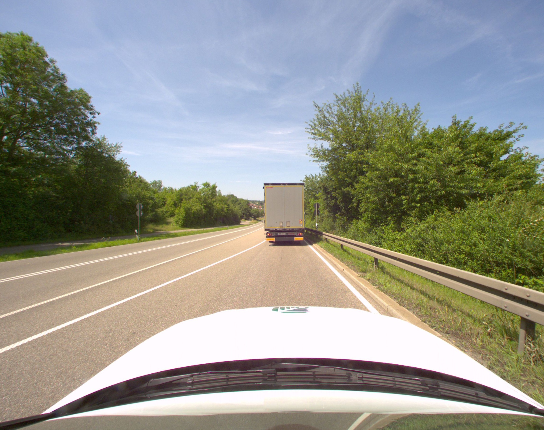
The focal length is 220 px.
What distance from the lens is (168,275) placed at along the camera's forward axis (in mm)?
6799

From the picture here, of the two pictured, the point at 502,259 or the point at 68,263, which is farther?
the point at 68,263

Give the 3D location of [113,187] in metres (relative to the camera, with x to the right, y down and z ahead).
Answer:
(-16.58, -2.78, 25.07)

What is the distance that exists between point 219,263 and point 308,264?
3.28 m

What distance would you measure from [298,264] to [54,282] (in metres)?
6.91

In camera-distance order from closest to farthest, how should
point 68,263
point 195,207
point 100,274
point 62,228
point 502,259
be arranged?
point 502,259
point 100,274
point 68,263
point 62,228
point 195,207

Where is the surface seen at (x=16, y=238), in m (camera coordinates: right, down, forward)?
(-18.88, 1.79, 18.09)

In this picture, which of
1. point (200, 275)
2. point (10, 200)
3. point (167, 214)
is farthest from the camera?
point (167, 214)

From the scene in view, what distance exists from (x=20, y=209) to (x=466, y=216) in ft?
92.3

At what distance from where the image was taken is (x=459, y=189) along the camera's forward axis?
8101 mm

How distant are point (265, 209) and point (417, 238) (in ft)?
28.2

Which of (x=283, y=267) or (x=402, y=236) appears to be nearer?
(x=283, y=267)

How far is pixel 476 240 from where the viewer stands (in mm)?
5377

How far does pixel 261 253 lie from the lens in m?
11.0

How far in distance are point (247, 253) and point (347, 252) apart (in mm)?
4781

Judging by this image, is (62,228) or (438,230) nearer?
(438,230)

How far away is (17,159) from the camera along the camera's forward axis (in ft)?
74.1

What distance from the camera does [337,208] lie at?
71.1 feet

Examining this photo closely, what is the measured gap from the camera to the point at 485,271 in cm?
518

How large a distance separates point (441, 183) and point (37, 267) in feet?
52.3

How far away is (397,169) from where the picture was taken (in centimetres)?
1000

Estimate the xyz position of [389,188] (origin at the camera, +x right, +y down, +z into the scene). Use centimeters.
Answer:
(656, -147, 1209)

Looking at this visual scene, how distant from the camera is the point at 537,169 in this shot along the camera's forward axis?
3.12 meters
